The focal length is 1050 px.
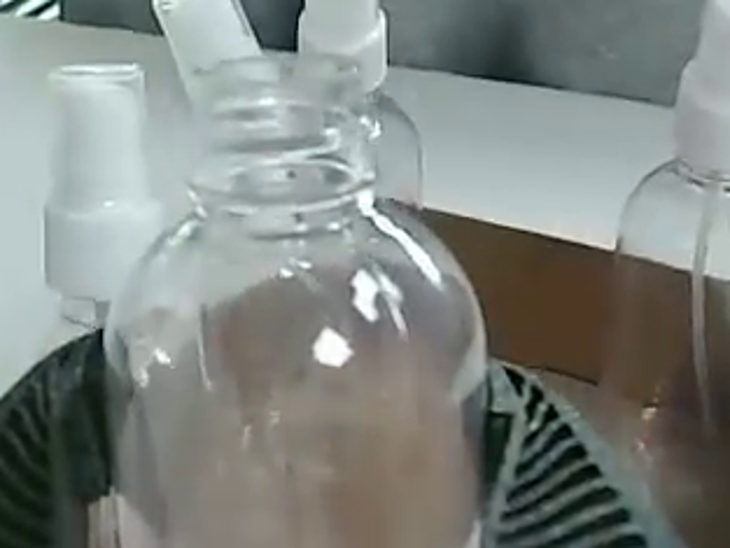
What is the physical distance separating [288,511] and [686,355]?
0.609ft

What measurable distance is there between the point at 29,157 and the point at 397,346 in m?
0.370

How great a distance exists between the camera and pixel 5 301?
1.215 ft

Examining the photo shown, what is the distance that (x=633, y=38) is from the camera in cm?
47.1

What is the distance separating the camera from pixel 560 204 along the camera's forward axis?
1.392 feet

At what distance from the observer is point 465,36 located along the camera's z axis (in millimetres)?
498

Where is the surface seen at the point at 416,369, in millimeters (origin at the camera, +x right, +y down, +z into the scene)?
(6, 10, 116)

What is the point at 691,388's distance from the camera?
285 millimetres

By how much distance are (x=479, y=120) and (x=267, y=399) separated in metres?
0.381

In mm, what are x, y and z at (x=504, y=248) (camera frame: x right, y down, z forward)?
(44, -8, 331)

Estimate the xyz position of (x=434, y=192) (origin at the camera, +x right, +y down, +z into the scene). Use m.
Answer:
(0.029, -0.034, 0.433)

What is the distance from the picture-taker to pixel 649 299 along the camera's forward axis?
274mm

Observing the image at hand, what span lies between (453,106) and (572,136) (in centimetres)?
5.8

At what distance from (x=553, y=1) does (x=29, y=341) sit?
10.75 inches

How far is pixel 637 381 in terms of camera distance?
294 millimetres

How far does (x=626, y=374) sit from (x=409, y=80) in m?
0.251

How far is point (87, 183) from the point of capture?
211 millimetres

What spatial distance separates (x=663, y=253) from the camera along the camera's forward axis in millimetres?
263
